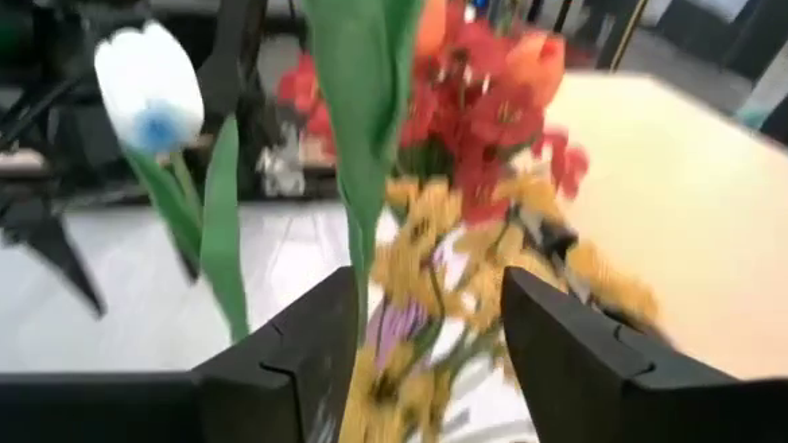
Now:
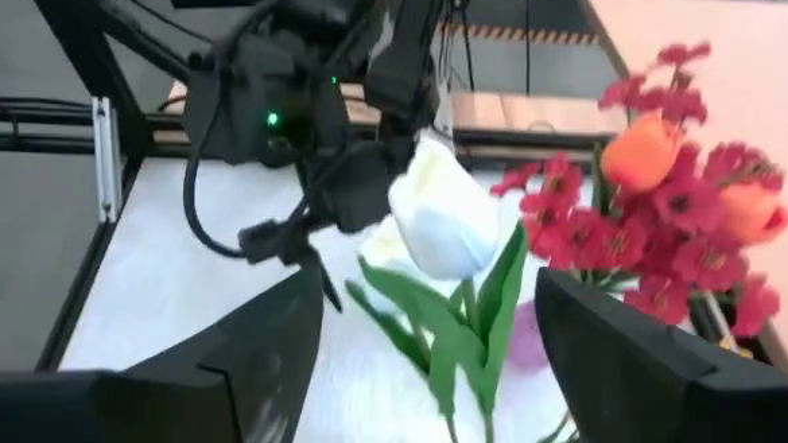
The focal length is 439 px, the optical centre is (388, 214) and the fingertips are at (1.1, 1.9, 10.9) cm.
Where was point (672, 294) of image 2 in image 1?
[488, 181]
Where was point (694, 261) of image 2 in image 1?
[492, 122]
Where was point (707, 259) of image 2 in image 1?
[505, 117]
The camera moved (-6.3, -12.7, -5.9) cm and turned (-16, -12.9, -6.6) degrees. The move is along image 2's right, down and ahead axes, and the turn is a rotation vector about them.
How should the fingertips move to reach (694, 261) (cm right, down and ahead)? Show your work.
Match in image 1: (492, 122)
Lens distortion: small
With the camera's turn undone = (492, 122) rotated by (16, 12.9, 6.6) degrees = (644, -12)
Parallax in y = -12 - 261 = -273 px
Pixels from centre = -12 - 214 = -226 px
Depth = (focal length × move down - pixels from centre × move ahead) / parallax = (439 × (-12.7) - (-226) × (-5.9)) / (-273) = (-5575.3 - 1333.4) / (-273) = -6908.7 / (-273) = 25.3 cm
Right of the camera ≈ 17.9 cm
Down from the camera ≈ 2.8 cm
Offset = (right, down, depth) - fingertips = (17.9, 2.8, 25.3) - (1.1, 1.9, 10.9) = (16.8, 0.9, 14.4) cm
Between the fingers? no
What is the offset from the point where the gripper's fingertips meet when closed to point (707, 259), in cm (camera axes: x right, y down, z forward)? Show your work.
Match in image 1: (505, 117)
Lens distortion: small
With the camera's turn undone = (505, 117) rotated by (16, 12.9, 6.6) degrees = (662, -18)
Parallax in y = -18 - 259 = -277 px
Pixels from centre = -18 - 214 = -232 px
Depth = (focal length × move down - pixels from centre × move ahead) / parallax = (439 × (-12.7) - (-232) × (-5.9)) / (-277) = (-5575.3 - 1368.8) / (-277) = -6944.1 / (-277) = 25.1 cm
Right of the camera ≈ 18.5 cm
Down from the camera ≈ 2.6 cm
Offset = (right, down, depth) - fingertips = (18.5, 2.6, 25.1) - (1.1, 1.9, 10.9) = (17.4, 0.7, 14.2) cm
Between the fingers? no
